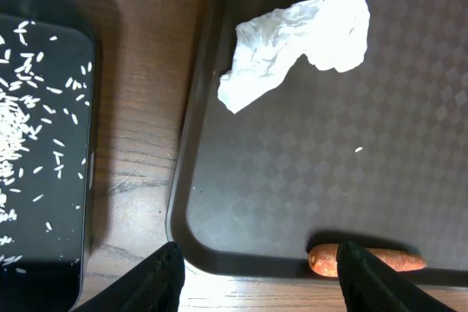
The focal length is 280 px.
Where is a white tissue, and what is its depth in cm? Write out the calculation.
Location: (319, 29)
Endpoints: (229, 71), (368, 18)
Apparent span = sqrt((368 - 229)**2 + (71 - 18)**2) = 149 px
Actual span ~ 9.7 cm
Depth = focal length * actual span / apparent span = 280 * 9.7 / 149 = 18.2 cm
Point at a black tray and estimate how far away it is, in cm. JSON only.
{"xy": [278, 191], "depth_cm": 23.1}
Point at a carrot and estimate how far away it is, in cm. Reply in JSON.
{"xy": [404, 261], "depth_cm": 25.9}
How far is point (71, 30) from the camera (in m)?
0.173
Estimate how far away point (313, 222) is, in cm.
24.5
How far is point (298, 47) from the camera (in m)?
0.183
